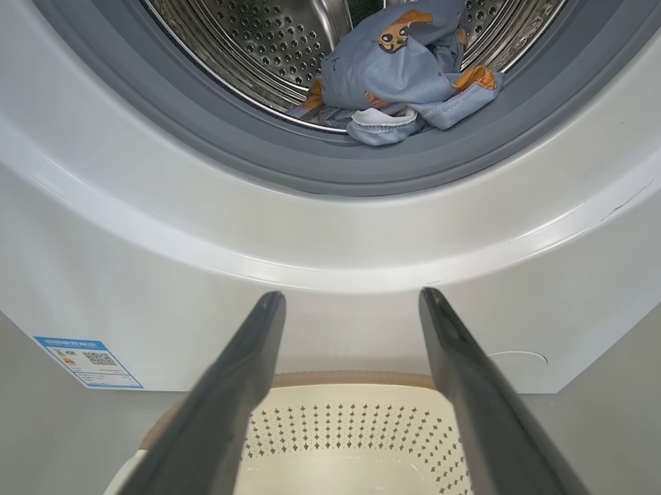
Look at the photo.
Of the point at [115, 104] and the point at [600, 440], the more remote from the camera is the point at [600, 440].
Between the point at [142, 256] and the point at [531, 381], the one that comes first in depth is the point at [142, 256].
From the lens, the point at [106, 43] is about twenty centimetres away.
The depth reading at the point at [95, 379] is forty-one centimetres.
